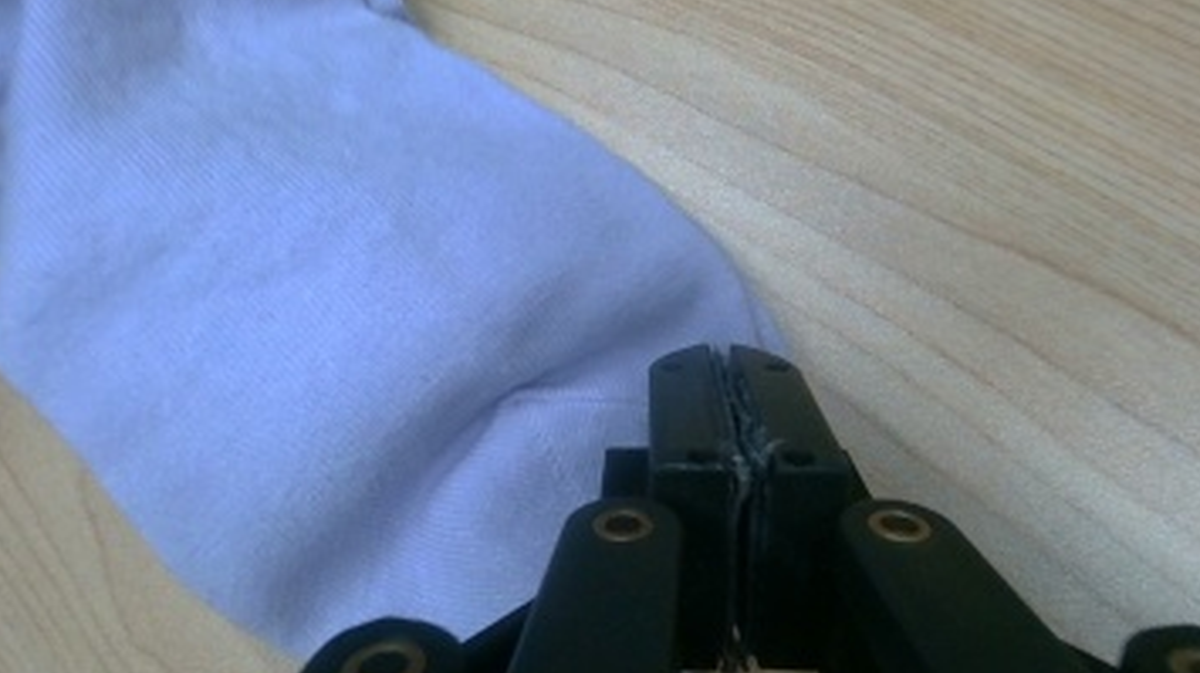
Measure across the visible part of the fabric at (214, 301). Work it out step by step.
True size ≈ 9.7 cm
Endpoints: (72, 442), (462, 58)
Size in the image = √((462 - 72)² + (442 - 58)²) = 547 px
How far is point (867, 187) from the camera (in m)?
0.12
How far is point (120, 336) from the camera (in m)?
0.12
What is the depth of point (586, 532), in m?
0.07
